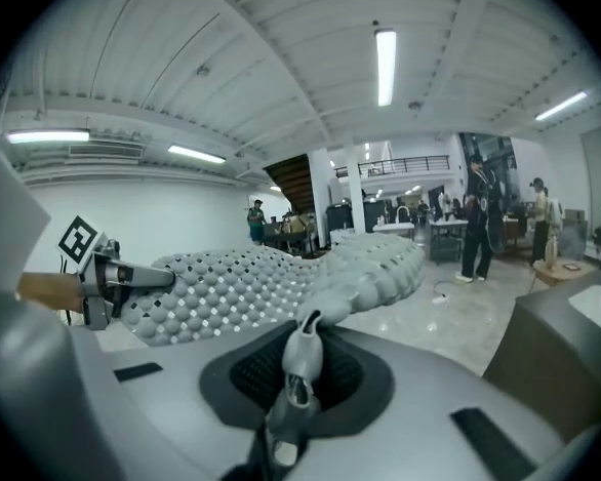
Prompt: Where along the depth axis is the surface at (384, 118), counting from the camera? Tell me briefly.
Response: Maybe 2.33 metres.

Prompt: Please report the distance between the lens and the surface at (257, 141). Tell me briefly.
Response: The surface at (257, 141) sits about 2.88 metres away.

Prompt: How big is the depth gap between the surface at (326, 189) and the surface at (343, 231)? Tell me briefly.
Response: 1.46 metres behind.

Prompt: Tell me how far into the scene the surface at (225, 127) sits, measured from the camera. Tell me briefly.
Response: The surface at (225, 127) sits about 2.19 metres away.

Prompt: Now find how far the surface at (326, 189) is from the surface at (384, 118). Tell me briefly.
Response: Estimated: 2.26 metres.

